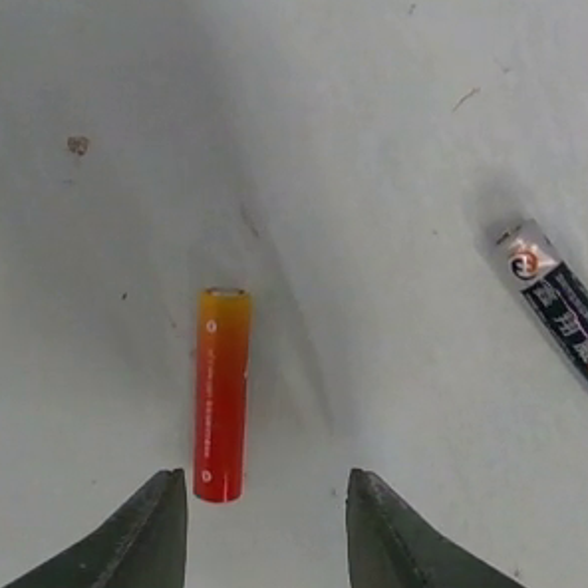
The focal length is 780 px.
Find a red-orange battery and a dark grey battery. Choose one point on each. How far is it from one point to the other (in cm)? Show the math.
Red-orange battery: at (221, 308), depth ≈ 14.9 cm
Dark grey battery: at (557, 298), depth ≈ 13.7 cm
Difference in the image plane ≈ 6.0 cm
Depth difference = 14.9 - 13.7 = 1.2 cm
Distance = √(difference in the image plane² + depth difference²) = √(6.0² + 1.2²) = 6.1 cm
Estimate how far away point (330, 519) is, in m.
0.166
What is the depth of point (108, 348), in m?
0.162
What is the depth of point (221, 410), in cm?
15.5
